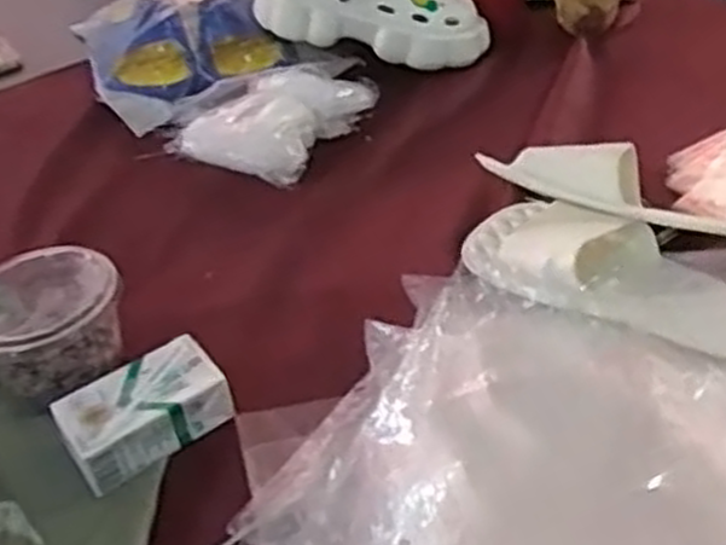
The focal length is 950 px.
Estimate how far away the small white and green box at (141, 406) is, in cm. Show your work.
Endpoints: (70, 456), (223, 373)
Physical size: about 12.7 cm
Size in the image = sqrt((223 - 70)^2 + (456 - 373)^2) = 174 px
Depth = focal length * physical size / size in the image = 950 * 12.7 / 174 = 69.3 cm
